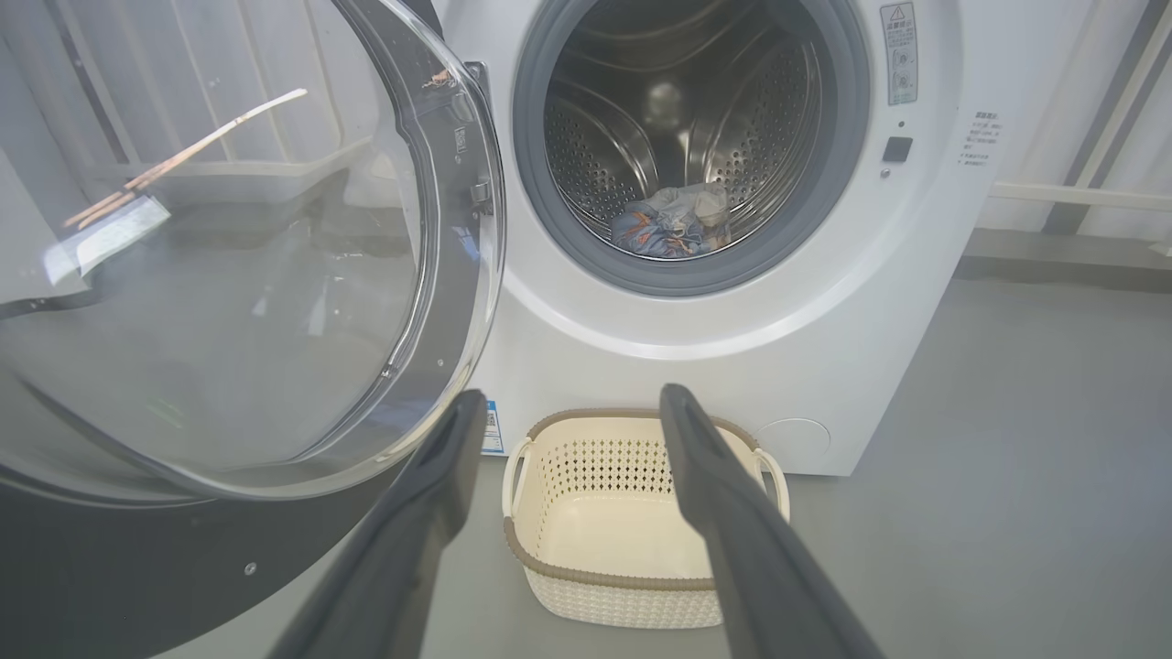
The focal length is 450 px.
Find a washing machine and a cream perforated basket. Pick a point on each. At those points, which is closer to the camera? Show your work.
Washing machine: at (831, 103), depth ≈ 39.1 cm
Cream perforated basket: at (600, 536), depth ≈ 57.5 cm
Comparison: 39.1 < 57.5
Closer: washing machine
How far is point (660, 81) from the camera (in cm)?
70.1
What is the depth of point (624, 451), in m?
0.597
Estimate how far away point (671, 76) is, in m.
0.693
